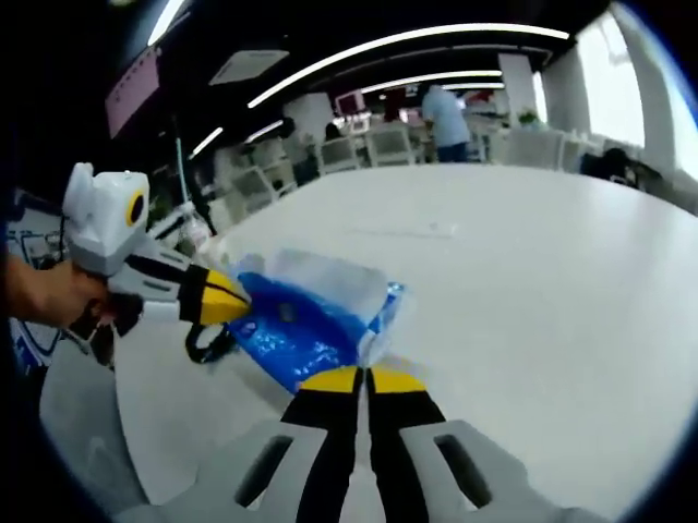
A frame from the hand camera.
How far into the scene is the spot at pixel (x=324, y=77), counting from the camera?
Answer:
155 inches from the camera.
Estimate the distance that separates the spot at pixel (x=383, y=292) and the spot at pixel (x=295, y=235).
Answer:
Roughly 17 inches.
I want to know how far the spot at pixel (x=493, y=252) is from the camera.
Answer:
Around 12 inches.
